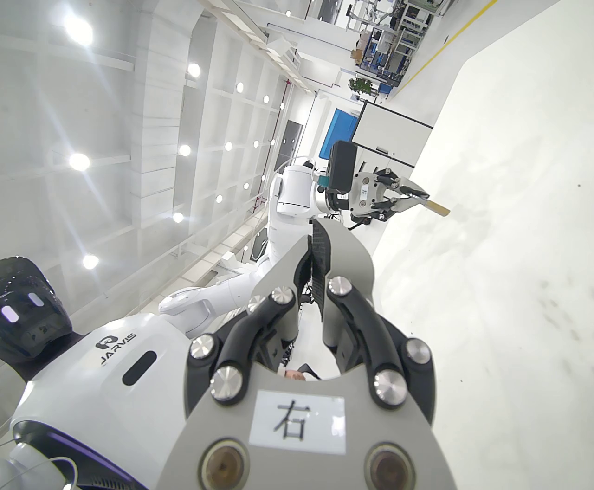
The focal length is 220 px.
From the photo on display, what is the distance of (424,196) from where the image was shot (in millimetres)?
327

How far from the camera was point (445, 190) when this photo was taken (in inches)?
16.45

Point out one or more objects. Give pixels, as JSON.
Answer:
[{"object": "padlock", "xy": [438, 208]}]

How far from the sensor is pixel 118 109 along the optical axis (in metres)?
2.537

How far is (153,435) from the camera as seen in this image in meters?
0.322

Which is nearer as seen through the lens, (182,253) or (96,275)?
(96,275)

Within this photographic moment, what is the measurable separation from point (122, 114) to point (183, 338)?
3.415 meters

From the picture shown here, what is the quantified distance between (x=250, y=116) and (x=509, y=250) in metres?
5.735

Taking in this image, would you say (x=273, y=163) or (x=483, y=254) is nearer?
(x=483, y=254)

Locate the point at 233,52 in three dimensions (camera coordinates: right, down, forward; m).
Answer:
(-1.152, -3.326, 3.772)

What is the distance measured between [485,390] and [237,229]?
21.261 ft

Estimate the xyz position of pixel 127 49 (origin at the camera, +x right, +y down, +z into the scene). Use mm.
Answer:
(-1971, -2183, 2308)

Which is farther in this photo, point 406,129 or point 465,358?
point 406,129

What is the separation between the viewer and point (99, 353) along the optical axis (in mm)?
362

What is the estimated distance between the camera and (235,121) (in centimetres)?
468.0

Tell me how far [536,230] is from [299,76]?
674.2 cm

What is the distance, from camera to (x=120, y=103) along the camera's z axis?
2.536 m

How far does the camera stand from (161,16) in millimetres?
2354
